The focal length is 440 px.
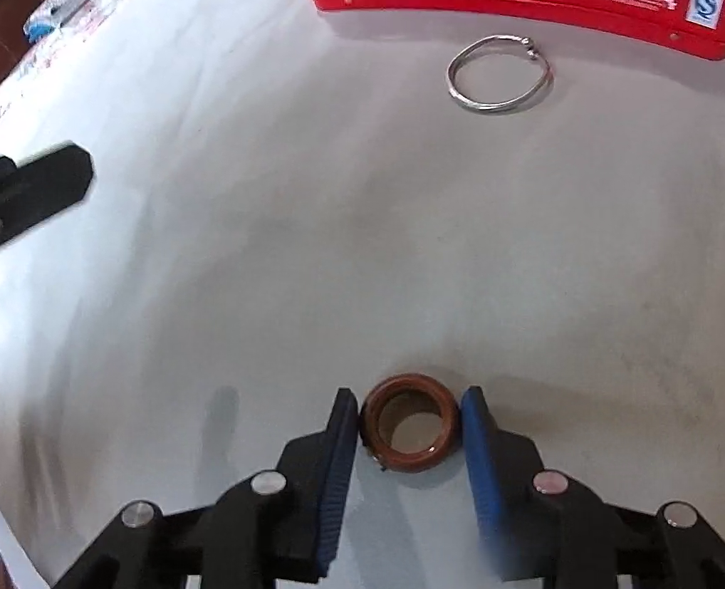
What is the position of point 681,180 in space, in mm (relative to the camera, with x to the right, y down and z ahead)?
(117, -43, 127)

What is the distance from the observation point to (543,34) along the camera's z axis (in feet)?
0.572

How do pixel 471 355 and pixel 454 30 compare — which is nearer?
pixel 471 355

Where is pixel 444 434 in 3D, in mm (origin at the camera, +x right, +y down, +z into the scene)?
(22, 39, 116)

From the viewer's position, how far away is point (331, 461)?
8.6 centimetres

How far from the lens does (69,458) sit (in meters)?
0.164

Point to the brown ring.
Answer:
(409, 424)

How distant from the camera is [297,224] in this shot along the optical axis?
168 mm

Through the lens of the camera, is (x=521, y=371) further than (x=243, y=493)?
Yes

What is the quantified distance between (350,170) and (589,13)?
0.144m

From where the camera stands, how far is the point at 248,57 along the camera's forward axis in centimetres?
23.3

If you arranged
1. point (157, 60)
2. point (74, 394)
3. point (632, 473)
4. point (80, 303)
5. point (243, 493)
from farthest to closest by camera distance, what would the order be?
point (157, 60), point (80, 303), point (74, 394), point (632, 473), point (243, 493)

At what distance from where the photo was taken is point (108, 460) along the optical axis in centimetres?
15.6

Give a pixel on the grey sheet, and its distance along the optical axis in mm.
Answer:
(659, 257), 121 mm

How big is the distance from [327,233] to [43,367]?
17.8 centimetres

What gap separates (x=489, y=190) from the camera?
0.149 metres

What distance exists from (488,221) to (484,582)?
0.116 meters

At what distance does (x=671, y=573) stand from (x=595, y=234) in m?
0.112

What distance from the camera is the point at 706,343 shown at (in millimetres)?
105
